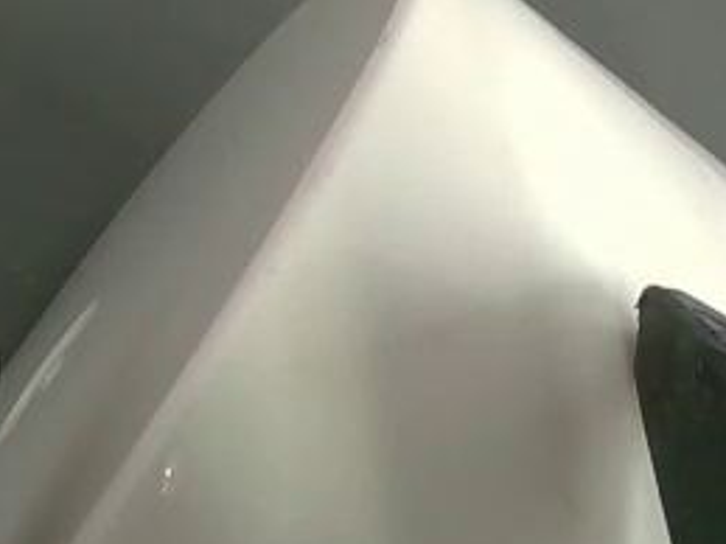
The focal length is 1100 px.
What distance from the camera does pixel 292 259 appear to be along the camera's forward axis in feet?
0.44

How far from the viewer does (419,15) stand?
0.502 ft

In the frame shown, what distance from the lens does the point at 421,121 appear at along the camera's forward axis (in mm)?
146

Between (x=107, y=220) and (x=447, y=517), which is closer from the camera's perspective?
(x=447, y=517)

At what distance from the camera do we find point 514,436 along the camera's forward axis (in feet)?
0.47

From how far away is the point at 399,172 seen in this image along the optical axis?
14.2cm

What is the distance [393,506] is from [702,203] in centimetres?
7.6

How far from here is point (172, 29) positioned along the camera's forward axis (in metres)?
0.39

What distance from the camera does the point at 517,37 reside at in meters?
0.17

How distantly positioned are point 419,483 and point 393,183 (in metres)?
0.04

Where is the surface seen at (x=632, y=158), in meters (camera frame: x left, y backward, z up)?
(-0.041, -0.171, 0.018)

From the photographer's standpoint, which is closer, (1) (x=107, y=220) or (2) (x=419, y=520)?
(2) (x=419, y=520)

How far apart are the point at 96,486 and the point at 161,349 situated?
1.9 centimetres

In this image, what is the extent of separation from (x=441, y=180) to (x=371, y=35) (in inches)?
1.04

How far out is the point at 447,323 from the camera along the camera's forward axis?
0.14 m

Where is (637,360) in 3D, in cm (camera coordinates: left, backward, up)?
(-3.6, -15.0, -1.1)

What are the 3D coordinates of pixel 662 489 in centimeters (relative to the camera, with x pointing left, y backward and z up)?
(-3.7, -14.0, -2.7)

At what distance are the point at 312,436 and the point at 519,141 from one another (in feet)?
0.17

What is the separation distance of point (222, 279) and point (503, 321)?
0.04m

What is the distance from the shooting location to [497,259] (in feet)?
0.48
